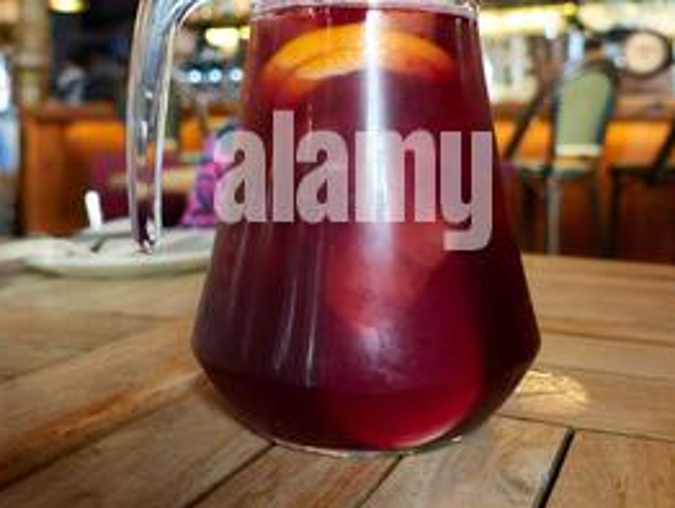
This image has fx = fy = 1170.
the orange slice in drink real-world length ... 0.067 m.
